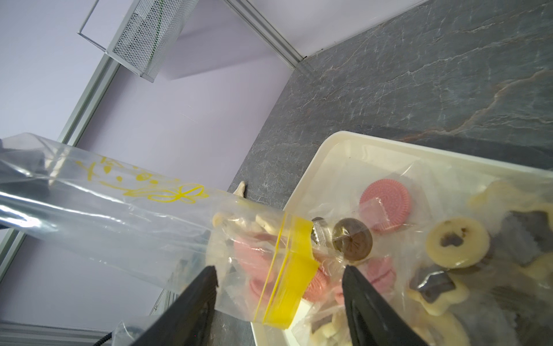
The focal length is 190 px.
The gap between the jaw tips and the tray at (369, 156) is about 16 cm.
